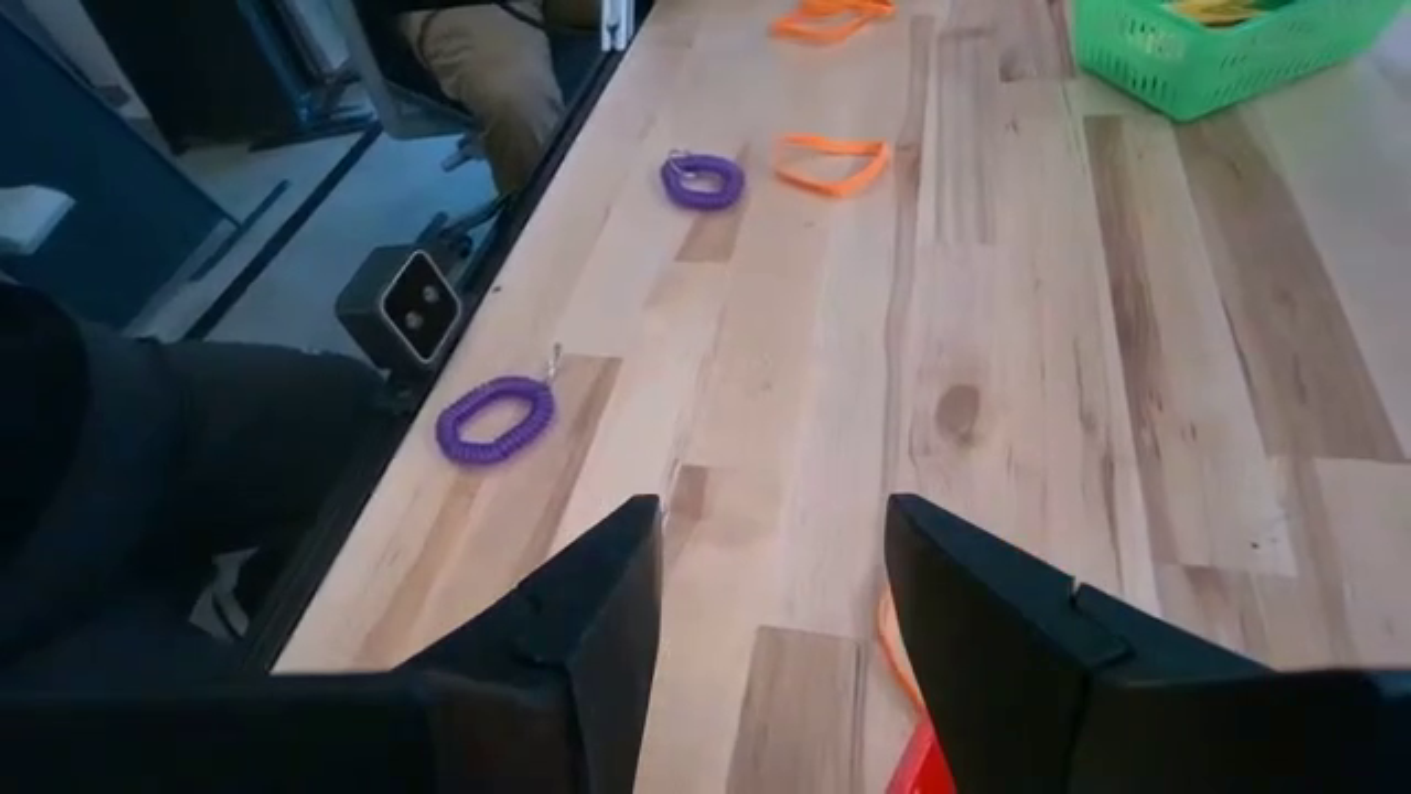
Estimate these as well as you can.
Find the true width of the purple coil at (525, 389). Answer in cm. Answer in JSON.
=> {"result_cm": 5.5}
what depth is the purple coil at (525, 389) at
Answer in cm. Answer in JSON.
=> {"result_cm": 33.7}
